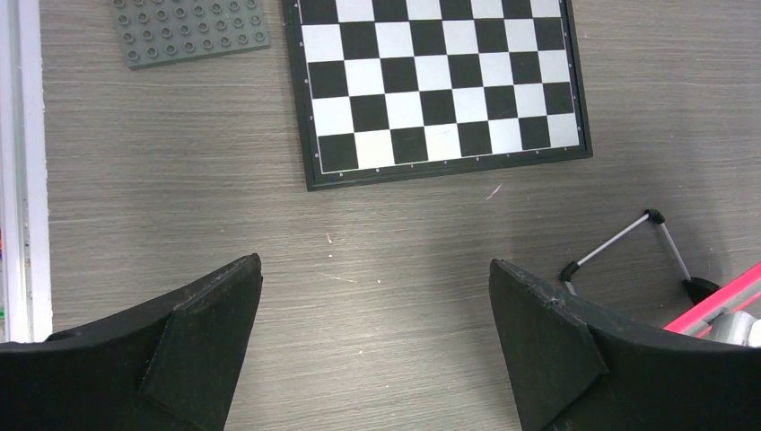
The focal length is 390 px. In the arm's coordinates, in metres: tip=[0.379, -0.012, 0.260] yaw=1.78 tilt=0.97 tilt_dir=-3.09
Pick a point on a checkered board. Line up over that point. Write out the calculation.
Checkered board: pixel (437, 81)
Spot straight below the gripper: (324, 254)
Error right in the image ≈ 0.110 m
Error up in the image ≈ 0.174 m
Image right, in the arm's axes = (cos(yaw), sin(yaw)) = (cos(1.78), sin(1.78)) = (-0.208, 0.978)
Image up, in the arm's axes = (-sin(yaw), cos(yaw)) = (-0.978, -0.208)
Move = error right · image right + error up · image up = 0.110 · (-0.208, 0.978) + 0.174 · (-0.978, -0.208) = (-0.193, 0.071) m
Goal = tip + move = (0.379, -0.012) + (-0.193, 0.071) = (0.186, 0.059) m
Distance to move = √((-0.193)² + 0.071²) = 0.206 m
Lined up to begin with (within 0.02 m)? 0.206 ≥ 0.02, so no
